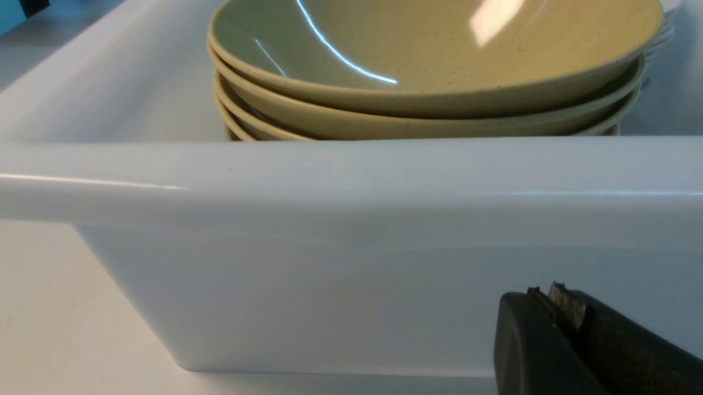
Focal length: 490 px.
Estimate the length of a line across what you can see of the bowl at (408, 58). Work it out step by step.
Actual size: about 15.9 cm
Edge pixels: (223, 59), (633, 59)
Size in pixels = 633 - 223 = 410 px
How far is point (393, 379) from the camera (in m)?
0.226
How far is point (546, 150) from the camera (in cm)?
13.6
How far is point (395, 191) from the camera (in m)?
0.127
